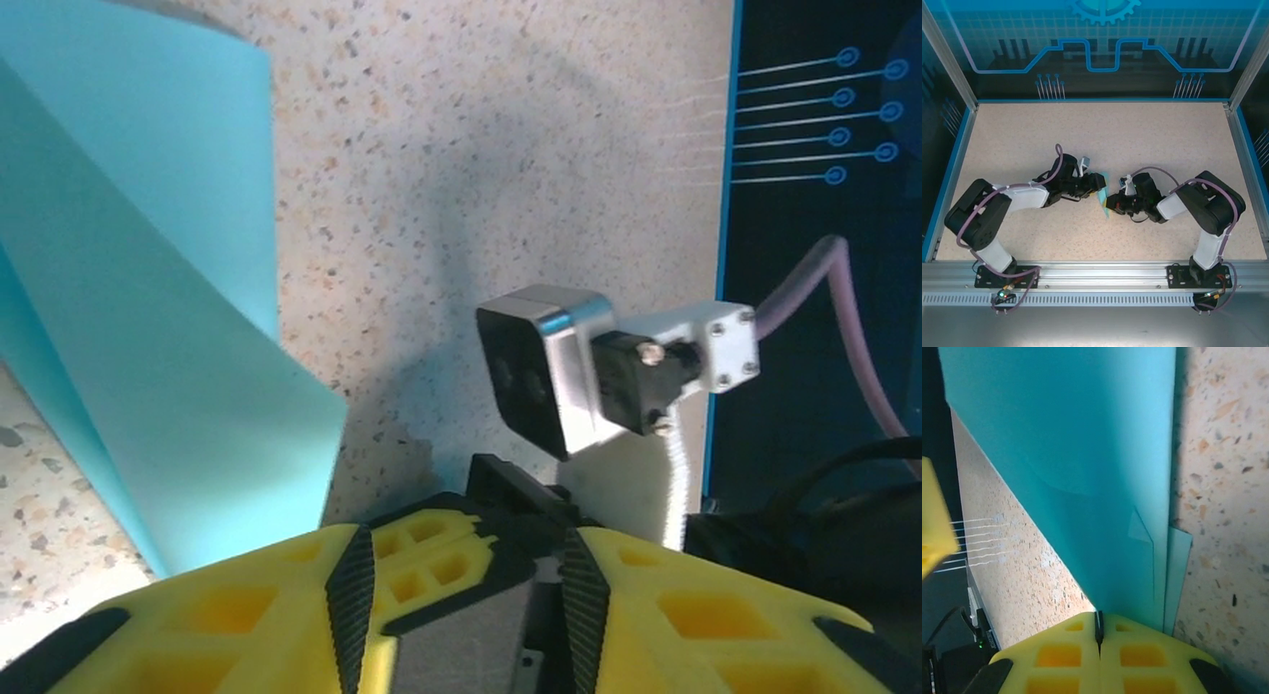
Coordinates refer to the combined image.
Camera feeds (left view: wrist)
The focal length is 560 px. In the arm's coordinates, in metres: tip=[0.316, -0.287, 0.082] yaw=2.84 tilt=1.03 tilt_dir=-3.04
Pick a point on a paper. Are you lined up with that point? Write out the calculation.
Paper: pixel (145, 290)
Going straight down, the gripper lands at: (220, 468)
Error right in the image ~ -0.014 m
Error up in the image ~ 0.043 m
Image right, in the arm's axes = (cos(yaw), sin(yaw)) = (cos(2.84), sin(2.84)) = (-0.955, 0.297)
Image up, in the arm's axes = (-sin(yaw), cos(yaw)) = (-0.297, -0.955)
Move = error right * image right + error up * image up = -0.014 * (-0.955, 0.297) + 0.043 * (-0.297, -0.955) = (0.001, -0.045) m
New position = tip + move = (0.316, -0.287) + (0.001, -0.045) = (0.317, -0.332) m
Distance to move = sqrt(0.001**2 + (-0.045)**2) = 0.045 m
Lined up (within 0.02 m)? 0.045 >= 0.02, so no
